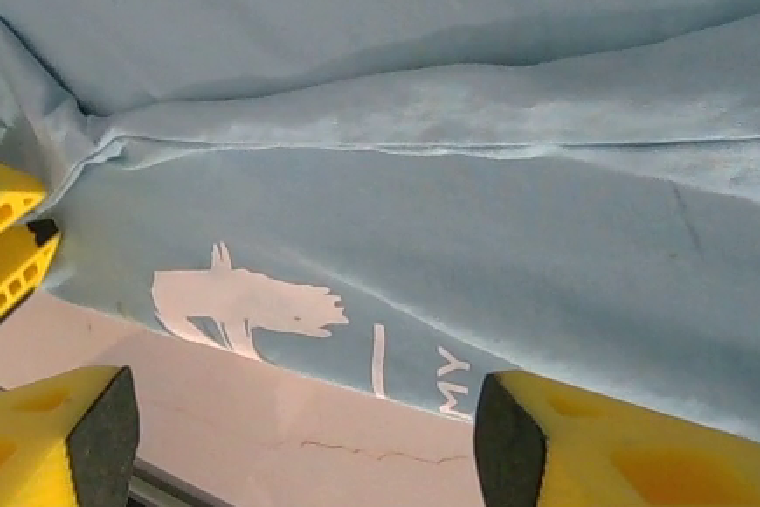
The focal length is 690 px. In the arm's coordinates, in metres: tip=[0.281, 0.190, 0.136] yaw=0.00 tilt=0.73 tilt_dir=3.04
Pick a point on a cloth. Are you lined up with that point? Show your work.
Cloth: at (423, 65)
Where the gripper would land if lowered vertically: (617, 149)
Gap right in the image ≈ -0.060 m
Gap up in the image ≈ 0.011 m
Image right, in the arm's axes = (cos(yaw), sin(yaw)) = (cos(0.00), sin(0.00)) = (1.000, 0.000)
Image up, in the arm's axes = (-sin(yaw), cos(yaw)) = (0.000, 1.000)
Move = gap right × image right + gap up × image up = -0.060 × (1.000, 0.000) + 0.011 × (0.000, 1.000) = (-0.060, 0.011) m
Target = tip + move = (0.281, 0.190) + (-0.060, 0.011) = (0.221, 0.201) m
Length of the move = √((-0.060)² + 0.011²) = 0.061 m
Lined up (within 0.02 m)? 0.061 ≥ 0.02, so no
